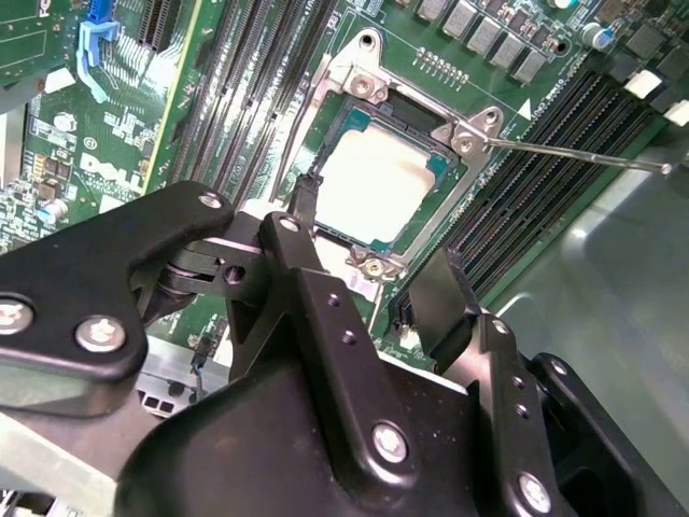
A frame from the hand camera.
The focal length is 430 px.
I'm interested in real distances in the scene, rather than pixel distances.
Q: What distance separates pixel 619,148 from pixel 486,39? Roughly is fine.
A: 73 millimetres.
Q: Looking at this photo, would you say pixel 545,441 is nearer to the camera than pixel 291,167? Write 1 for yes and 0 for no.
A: 1
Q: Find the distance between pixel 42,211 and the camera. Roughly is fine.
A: 192 millimetres.
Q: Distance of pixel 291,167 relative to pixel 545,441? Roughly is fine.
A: 135 millimetres.
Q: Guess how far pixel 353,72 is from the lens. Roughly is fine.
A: 154 millimetres.
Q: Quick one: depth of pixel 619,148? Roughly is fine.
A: 168 millimetres.
